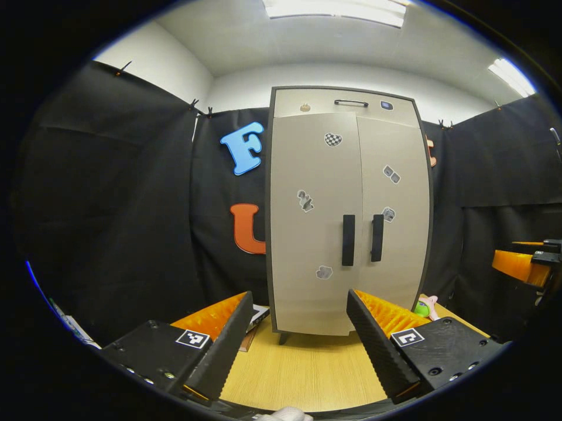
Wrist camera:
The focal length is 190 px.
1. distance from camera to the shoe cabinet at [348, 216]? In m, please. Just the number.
0.410
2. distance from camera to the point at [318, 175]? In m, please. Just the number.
0.431
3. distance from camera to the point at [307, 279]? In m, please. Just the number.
0.458
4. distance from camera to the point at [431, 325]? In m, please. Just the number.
0.056
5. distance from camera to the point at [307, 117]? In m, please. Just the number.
0.442
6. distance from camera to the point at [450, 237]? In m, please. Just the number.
0.807
